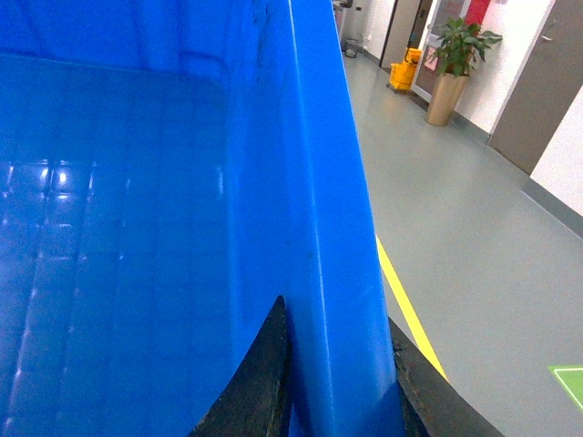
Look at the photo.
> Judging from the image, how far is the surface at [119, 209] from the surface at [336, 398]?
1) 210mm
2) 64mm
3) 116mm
1
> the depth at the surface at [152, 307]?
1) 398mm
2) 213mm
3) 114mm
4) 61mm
2
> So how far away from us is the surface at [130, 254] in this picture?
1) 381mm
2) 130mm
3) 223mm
3
